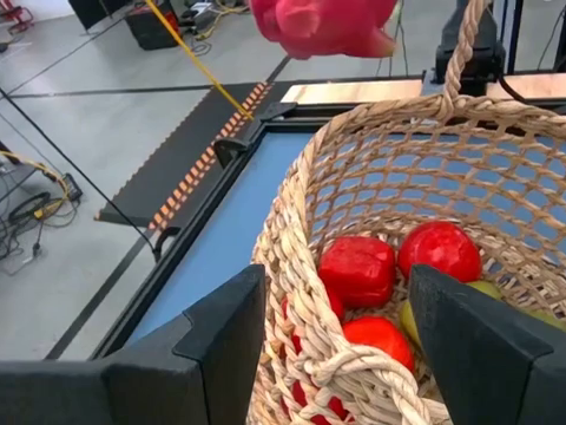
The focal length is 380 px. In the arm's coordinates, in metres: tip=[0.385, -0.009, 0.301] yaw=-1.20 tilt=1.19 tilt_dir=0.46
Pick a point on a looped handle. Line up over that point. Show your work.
Looped handle: at (363, 377)
Where the gripper would land: (369, 412)
Error right in the image ≈ 0.000 m
Error up in the image ≈ 0.010 m
Image right, in the arm's axes = (cos(yaw), sin(yaw)) = (cos(-1.20), sin(-1.20)) = (0.362, -0.932)
Image up, in the arm's axes = (-sin(yaw), cos(yaw)) = (0.932, 0.362)
Move = error right · image right + error up · image up = 0.000 · (0.362, -0.932) + 0.010 · (0.932, 0.362) = (0.009, 0.004) m
Goal = tip + move = (0.385, -0.009) + (0.009, 0.004) = (0.394, -0.005) m
Length of the move = √(0.009² + 0.004²) = 0.010 m
Lined up before moving (within 0.02 m)? 0.010 < 0.02, so yes
